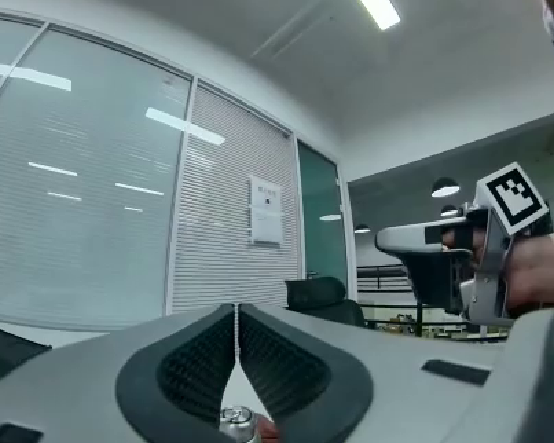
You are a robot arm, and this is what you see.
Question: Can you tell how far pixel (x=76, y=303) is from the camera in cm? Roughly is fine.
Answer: 59 centimetres.

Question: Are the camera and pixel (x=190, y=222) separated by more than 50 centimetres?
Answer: Yep.

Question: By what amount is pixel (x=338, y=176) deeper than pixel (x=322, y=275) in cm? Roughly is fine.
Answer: 59 centimetres.

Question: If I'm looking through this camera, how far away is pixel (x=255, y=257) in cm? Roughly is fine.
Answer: 135 centimetres.

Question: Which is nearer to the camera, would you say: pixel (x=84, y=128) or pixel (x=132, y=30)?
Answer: Pixel (x=84, y=128).

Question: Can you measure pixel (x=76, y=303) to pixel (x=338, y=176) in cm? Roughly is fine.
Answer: 263 centimetres.

